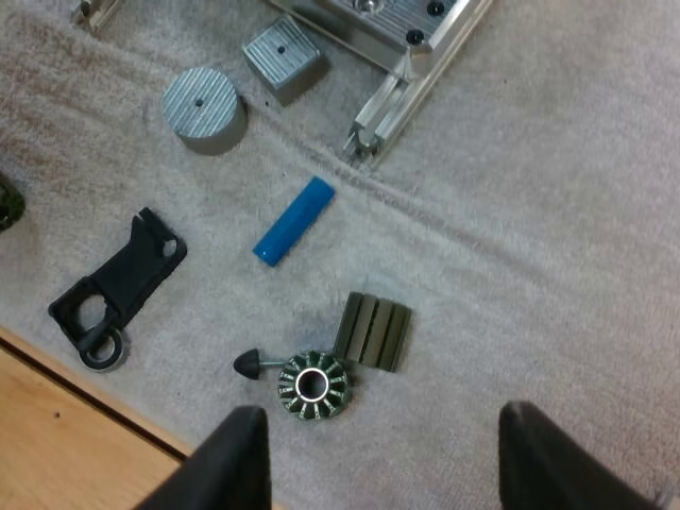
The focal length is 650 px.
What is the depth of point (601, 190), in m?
0.418
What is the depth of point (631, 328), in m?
0.398
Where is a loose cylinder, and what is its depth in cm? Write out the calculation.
Location: (294, 221)
Edge pixels: (262, 261), (326, 183)
Apparent size = √((326 - 262)² + (261 - 183)²) = 101 px
Real size ≈ 6.6 cm
Depth = focal length · real size / apparent size = 650 · 6.6 / 101 = 42.5 cm
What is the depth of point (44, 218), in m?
0.444
